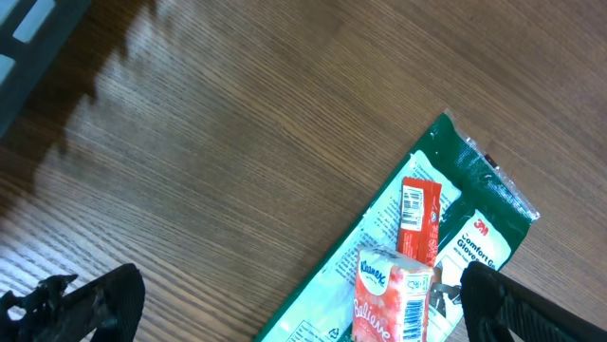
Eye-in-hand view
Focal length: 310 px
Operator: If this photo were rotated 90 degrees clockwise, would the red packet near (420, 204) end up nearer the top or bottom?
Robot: bottom
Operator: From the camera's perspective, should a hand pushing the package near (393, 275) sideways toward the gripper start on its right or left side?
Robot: right
